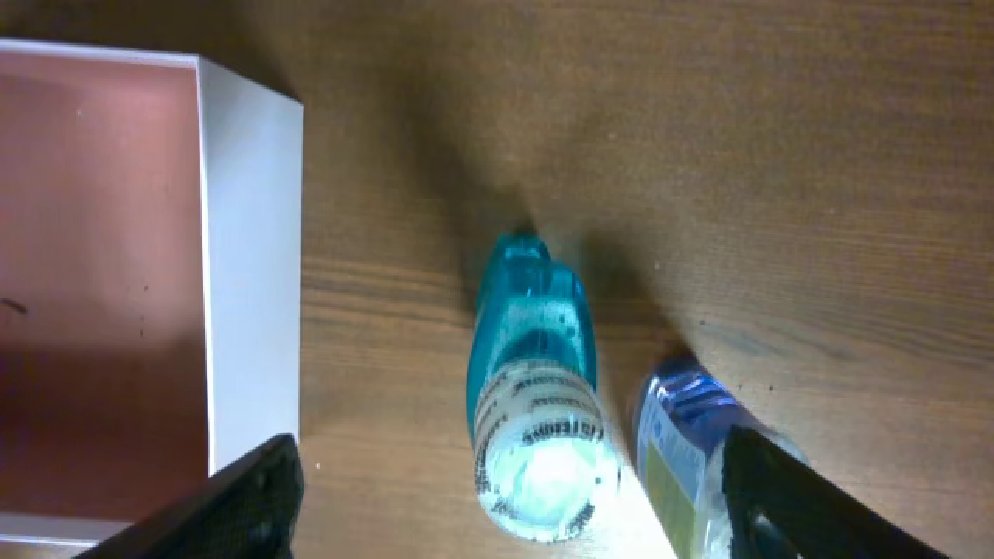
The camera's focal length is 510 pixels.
1. Which direction and how far sideways to align the fingertips with the blue mouthwash bottle seen at <547, 460> (centimeters)? Format: JSON Positive means right.
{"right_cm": 1.1}
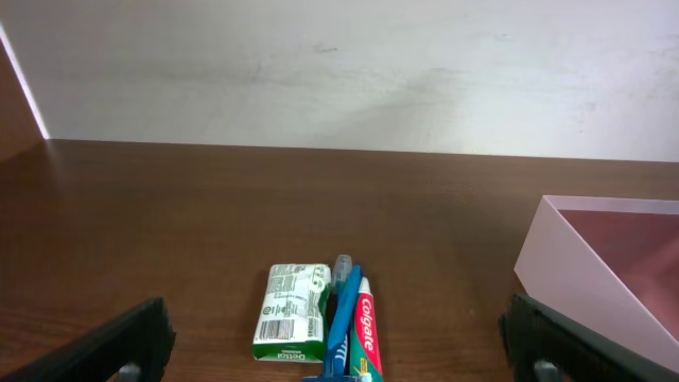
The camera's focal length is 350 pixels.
2. Which direction and how far sideways to align the fingertips with the toothpaste tube seen at <364, 353> (centimeters)? Format: JSON Count right as positive.
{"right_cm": 1.7}
